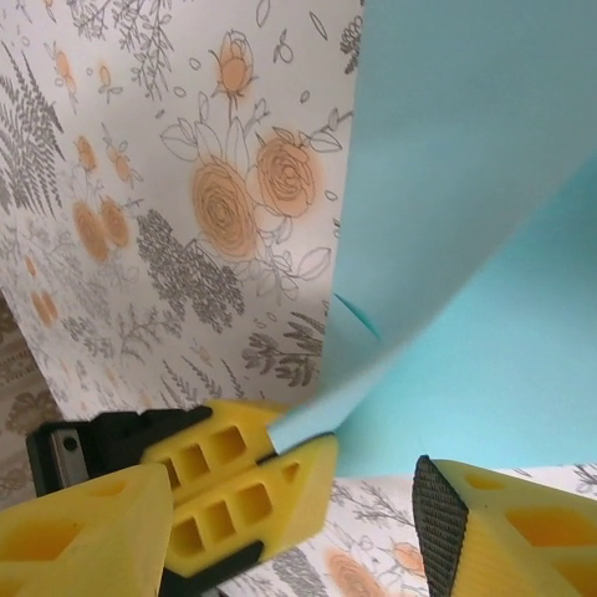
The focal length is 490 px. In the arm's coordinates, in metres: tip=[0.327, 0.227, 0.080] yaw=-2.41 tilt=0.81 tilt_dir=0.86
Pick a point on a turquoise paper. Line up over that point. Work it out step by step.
Turquoise paper: at (486, 100)
Spot straight below the gripper: (471, 336)
Gap right in the image ≈ -0.007 m (as if seen from straight overhead; perspective puts the point's pixel right of the landing spot)
Gap up in the image ≈ 0.060 m
Image right, in the arm's axes = (cos(yaw), sin(yaw)) = (cos(-2.41), sin(-2.41)) = (-0.744, -0.668)
Image up, in the arm's axes = (-sin(yaw), cos(yaw)) = (0.668, -0.744)
Move = gap right × image right + gap up × image up = -0.007 × (-0.744, -0.668) + 0.060 × (0.668, -0.744) = (0.045, -0.040) m
Goal = tip + move = (0.327, 0.227) + (0.045, -0.040) = (0.372, 0.187) m
Length of the move = √(0.045² + (-0.040)²) = 0.060 m
Already lined up (within 0.02 m)? 0.060 ≥ 0.02, so no
